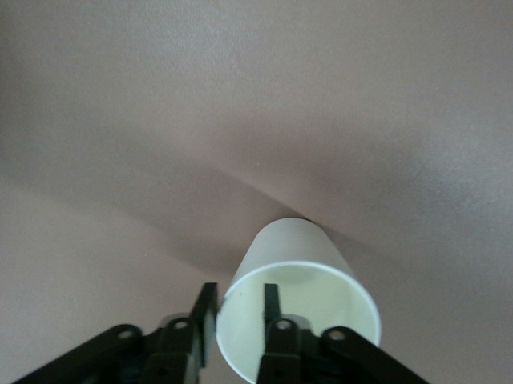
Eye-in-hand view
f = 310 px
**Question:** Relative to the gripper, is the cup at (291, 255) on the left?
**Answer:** no

